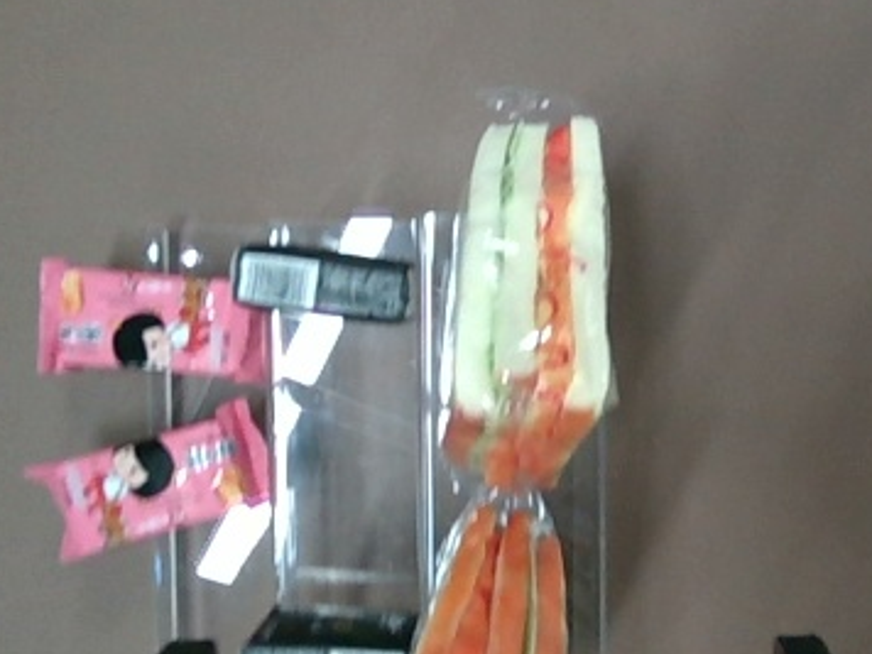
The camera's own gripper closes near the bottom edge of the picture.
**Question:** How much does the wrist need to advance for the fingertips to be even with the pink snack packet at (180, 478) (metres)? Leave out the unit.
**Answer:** 0.314

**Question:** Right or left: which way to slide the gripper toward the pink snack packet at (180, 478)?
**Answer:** left

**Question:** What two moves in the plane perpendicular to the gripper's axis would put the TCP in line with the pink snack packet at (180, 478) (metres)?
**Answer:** left 0.186; down 0.067

